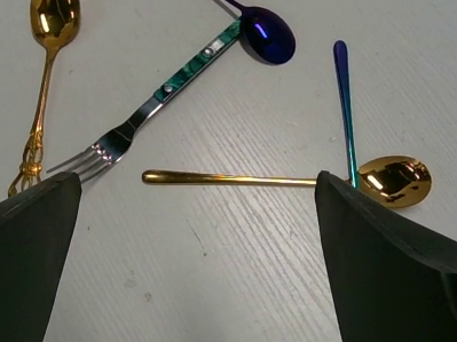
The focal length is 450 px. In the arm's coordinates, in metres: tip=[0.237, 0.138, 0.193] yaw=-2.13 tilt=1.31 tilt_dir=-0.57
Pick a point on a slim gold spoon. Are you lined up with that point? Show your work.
Slim gold spoon: pixel (226, 179)
Spot straight below the gripper: (198, 263)
Gap right in the picture ≈ 0.020 m
Gap up in the picture ≈ 0.062 m
Picture right, in the arm's axes = (cos(yaw), sin(yaw)) = (cos(-2.13), sin(-2.13)) = (-0.531, -0.848)
Picture up, in the arm's axes = (-sin(yaw), cos(yaw)) = (0.848, -0.531)
Move = gap right × picture right + gap up × picture up = 0.020 × (-0.531, -0.848) + 0.062 × (0.848, -0.531) = (0.042, -0.050) m
Goal = tip + move = (0.237, 0.138) + (0.042, -0.050) = (0.279, 0.088) m
Distance to move = √(0.042² + (-0.050)²) = 0.065 m
Lined up (within 0.02 m)? 0.065 ≥ 0.02, so no
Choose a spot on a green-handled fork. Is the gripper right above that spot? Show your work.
Green-handled fork: pixel (158, 100)
Spot straight below the gripper: (198, 263)
Gap right in the picture ≈ -0.033 m
Gap up in the picture ≈ 0.123 m
Picture right, in the arm's axes = (cos(yaw), sin(yaw)) = (cos(-2.13), sin(-2.13)) = (-0.531, -0.848)
Picture up, in the arm's axes = (-sin(yaw), cos(yaw)) = (0.848, -0.531)
Move = gap right × picture right + gap up × picture up = -0.033 × (-0.531, -0.848) + 0.123 × (0.848, -0.531) = (0.122, -0.037) m
Goal = tip + move = (0.237, 0.138) + (0.122, -0.037) = (0.359, 0.101) m
Distance to move = √(0.122² + (-0.037)²) = 0.127 m
Lined up (within 0.02 m)? 0.127 ≥ 0.02, so no
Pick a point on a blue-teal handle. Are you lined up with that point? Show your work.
Blue-teal handle: pixel (344, 111)
Spot straight below the gripper: (198, 263)
Gap right in the picture ≈ 0.115 m
Gap up in the picture ≈ 0.118 m
Picture right, in the arm's axes = (cos(yaw), sin(yaw)) = (cos(-2.13), sin(-2.13)) = (-0.531, -0.848)
Picture up, in the arm's axes = (-sin(yaw), cos(yaw)) = (0.848, -0.531)
Move = gap right × picture right + gap up × picture up = 0.115 × (-0.531, -0.848) + 0.118 × (0.848, -0.531) = (0.039, -0.160) m
Goal = tip + move = (0.237, 0.138) + (0.039, -0.160) = (0.276, -0.022) m
Distance to move = √(0.039² + (-0.160)²) = 0.165 m
Lined up (within 0.02 m)? 0.165 ≥ 0.02, so no
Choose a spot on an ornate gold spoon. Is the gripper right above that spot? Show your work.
Ornate gold spoon: pixel (55, 8)
Spot straight below the gripper: (198, 263)
Gap right in the picture ≈ -0.121 m
Gap up in the picture ≈ 0.199 m
Picture right, in the arm's axes = (cos(yaw), sin(yaw)) = (cos(-2.13), sin(-2.13)) = (-0.531, -0.848)
Picture up, in the arm's axes = (-sin(yaw), cos(yaw)) = (0.848, -0.531)
Move = gap right × picture right + gap up × picture up = -0.121 × (-0.531, -0.848) + 0.199 × (0.848, -0.531) = (0.233, -0.003) m
Goal = tip + move = (0.237, 0.138) + (0.233, -0.003) = (0.470, 0.135) m
Distance to move = √(0.233² + (-0.003)²) = 0.233 m
Lined up (within 0.02 m)? 0.233 ≥ 0.02, so no
